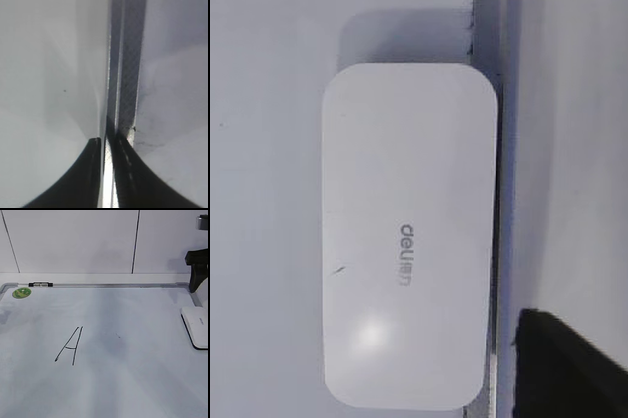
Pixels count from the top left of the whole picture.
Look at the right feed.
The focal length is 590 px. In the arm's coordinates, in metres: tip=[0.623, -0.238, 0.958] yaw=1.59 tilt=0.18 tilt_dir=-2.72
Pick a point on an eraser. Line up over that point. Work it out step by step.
Eraser: at (410, 234)
Spot straight below the gripper: (365, 231)
Offset right in the image: about 0.016 m
Offset up in the image: about 0.000 m
Image right, in the arm's axes = (cos(yaw), sin(yaw)) = (cos(1.59), sin(1.59)) = (-0.019, 1.000)
Image up, in the arm's axes = (-sin(yaw), cos(yaw)) = (-1.000, -0.019)
Move = offset right * image right + offset up * image up = 0.016 * (-0.019, 1.000) + 0.000 * (-1.000, -0.019) = (0.000, 0.016) m
Target = tip + move = (0.623, -0.238) + (0.000, 0.016) = (0.623, -0.222) m
Length of the move = sqrt(0.000^2 + 0.016^2) = 0.016 m
Lined up before the move (within 0.02 m)? 0.016 < 0.02, so yes
